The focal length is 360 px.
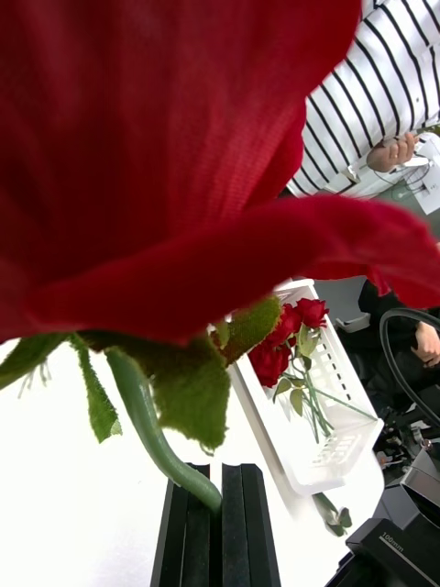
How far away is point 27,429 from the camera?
1.279 ft

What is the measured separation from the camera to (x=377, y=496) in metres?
0.87

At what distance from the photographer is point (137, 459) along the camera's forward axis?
1.532ft

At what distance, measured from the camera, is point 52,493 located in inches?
14.93

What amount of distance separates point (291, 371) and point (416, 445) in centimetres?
54.1

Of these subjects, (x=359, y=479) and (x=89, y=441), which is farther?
(x=359, y=479)

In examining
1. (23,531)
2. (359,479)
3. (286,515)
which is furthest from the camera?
(359,479)

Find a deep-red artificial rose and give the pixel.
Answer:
(173, 138)

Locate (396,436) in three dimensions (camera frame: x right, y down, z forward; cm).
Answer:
(49.9, 40.0, 99.8)

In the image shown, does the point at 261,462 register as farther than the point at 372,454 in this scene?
No

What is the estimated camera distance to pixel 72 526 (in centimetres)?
37.9

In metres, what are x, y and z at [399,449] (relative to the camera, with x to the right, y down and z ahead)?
(0.512, 0.442, 1.007)

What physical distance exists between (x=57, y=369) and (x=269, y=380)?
0.38 m

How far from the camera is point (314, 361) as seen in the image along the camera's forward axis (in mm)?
853

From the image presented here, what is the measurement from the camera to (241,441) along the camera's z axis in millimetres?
619

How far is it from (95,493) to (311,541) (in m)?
0.43

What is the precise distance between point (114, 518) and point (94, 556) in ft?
0.13

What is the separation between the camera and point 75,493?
395mm
